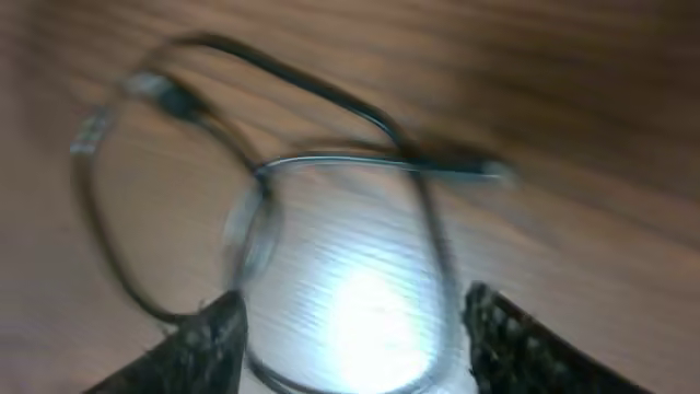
does the camera sit more than 2.5 inches from point [509, 377]
yes

Determine the additional camera distance of point [338, 297] over point [434, 126]. Answer in inches. Round it.
1

What's the difference between how far point [18, 99] is and how far point [419, 88] is from the camera? Answer in inches. Round it.
3

